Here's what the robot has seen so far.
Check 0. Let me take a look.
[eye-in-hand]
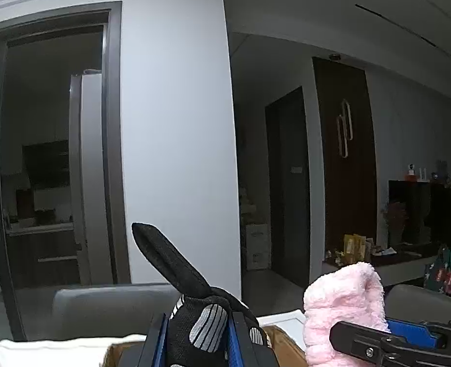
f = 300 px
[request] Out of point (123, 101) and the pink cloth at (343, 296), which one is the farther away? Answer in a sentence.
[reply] Between point (123, 101) and the pink cloth at (343, 296), the more distant from the lens is point (123, 101).
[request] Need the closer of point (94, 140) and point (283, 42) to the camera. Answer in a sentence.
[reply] From the camera's viewpoint, the closer of point (94, 140) and point (283, 42) is point (94, 140).
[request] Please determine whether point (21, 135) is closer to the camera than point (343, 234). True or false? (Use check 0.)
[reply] False
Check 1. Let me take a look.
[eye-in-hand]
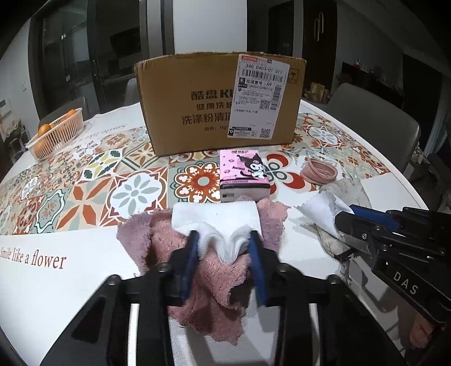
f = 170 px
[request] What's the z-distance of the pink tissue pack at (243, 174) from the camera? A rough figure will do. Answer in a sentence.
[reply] The z-distance from the camera to the pink tissue pack at (243, 174) is 18 centimeters.
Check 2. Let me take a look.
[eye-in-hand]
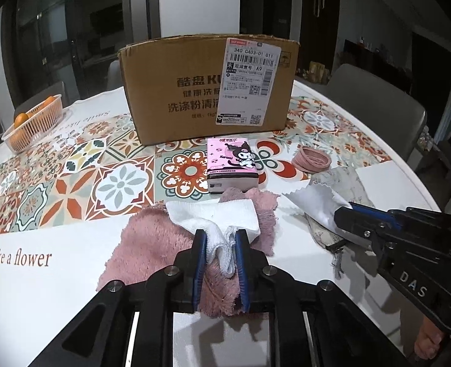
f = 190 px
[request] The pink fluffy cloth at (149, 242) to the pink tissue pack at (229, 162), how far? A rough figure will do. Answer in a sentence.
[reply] The Euclidean distance from the pink fluffy cloth at (149, 242) to the pink tissue pack at (229, 162) measures 11 centimeters.
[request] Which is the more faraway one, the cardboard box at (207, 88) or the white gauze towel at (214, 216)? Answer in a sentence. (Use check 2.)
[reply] Between the cardboard box at (207, 88) and the white gauze towel at (214, 216), the more distant from the lens is the cardboard box.
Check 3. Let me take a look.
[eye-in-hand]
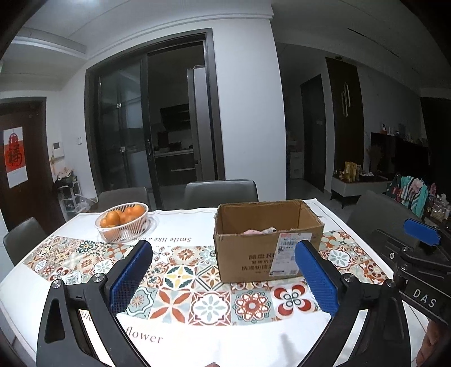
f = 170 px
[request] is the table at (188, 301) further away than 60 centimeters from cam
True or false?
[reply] False
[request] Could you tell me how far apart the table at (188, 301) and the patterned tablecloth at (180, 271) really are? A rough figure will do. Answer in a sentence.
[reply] The real-world distance between the table at (188, 301) and the patterned tablecloth at (180, 271) is approximately 11 centimeters.
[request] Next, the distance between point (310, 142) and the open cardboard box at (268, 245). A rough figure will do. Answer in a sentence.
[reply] As the crow flies, point (310, 142) to the open cardboard box at (268, 245) is 334 centimeters.
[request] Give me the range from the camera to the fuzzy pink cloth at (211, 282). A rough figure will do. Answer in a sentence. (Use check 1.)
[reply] Seen from the camera, the fuzzy pink cloth at (211, 282) lies at a depth of 10 centimeters.
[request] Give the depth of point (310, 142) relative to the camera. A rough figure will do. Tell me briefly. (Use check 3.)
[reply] The distance between the lens and point (310, 142) is 304 centimeters.
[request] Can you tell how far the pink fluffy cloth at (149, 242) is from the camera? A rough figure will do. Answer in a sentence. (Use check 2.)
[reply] The estimated depth of the pink fluffy cloth at (149, 242) from the camera is 14 centimeters.
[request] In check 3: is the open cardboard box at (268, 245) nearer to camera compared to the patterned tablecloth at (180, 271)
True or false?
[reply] True
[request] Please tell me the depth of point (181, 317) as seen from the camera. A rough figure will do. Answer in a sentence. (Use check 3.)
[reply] From where the picture was taken, point (181, 317) is about 29 centimeters away.
